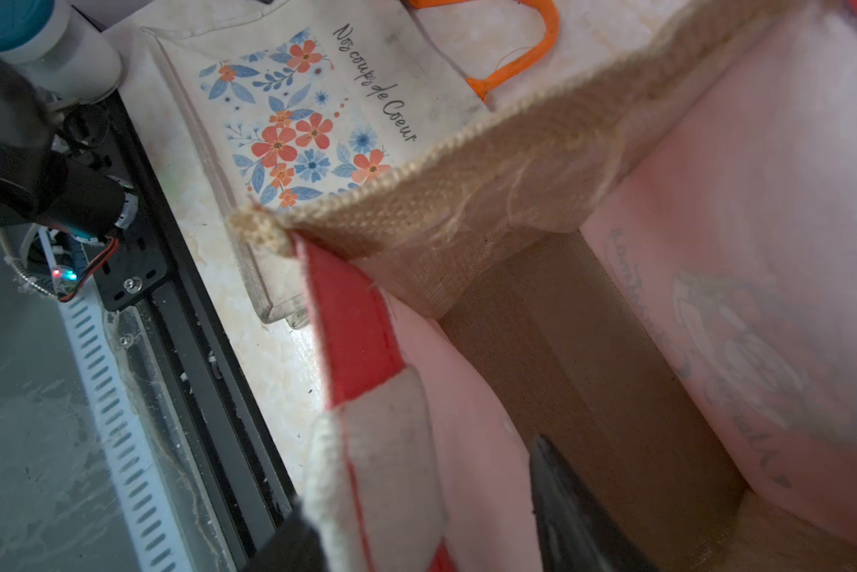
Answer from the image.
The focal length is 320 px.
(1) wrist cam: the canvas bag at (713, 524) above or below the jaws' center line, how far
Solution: 179 mm down.
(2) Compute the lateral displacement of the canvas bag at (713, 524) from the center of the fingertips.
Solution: 202 mm to the right.
